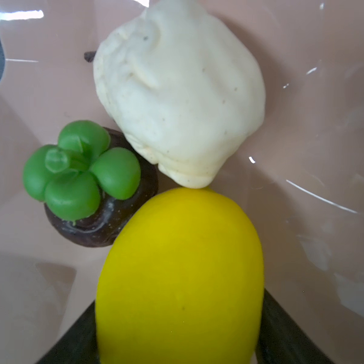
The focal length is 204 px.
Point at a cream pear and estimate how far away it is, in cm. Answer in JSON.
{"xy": [178, 94], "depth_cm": 6.9}
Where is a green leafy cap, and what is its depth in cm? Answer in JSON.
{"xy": [80, 176], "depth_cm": 8.4}
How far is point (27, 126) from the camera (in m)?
0.128
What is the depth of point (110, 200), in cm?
8.9
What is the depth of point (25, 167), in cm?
8.8
